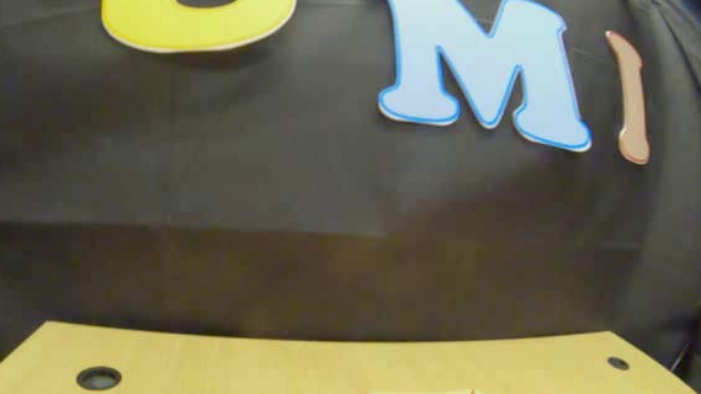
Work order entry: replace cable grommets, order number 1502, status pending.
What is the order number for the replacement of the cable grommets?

Order number 1502

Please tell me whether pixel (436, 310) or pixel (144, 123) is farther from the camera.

pixel (436, 310)

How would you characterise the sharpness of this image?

The image is somewhat soft and lacks fine detail.

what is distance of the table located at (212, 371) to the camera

428 millimetres

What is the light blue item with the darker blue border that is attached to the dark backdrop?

It is a cut-out of the letter M.

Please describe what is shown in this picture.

The picture shows a light wooden table in front of a dark fabric backdrop on which yellow, blue and brown cut-out shapes, including a letter M, are displayed.

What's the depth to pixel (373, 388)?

450 millimetres

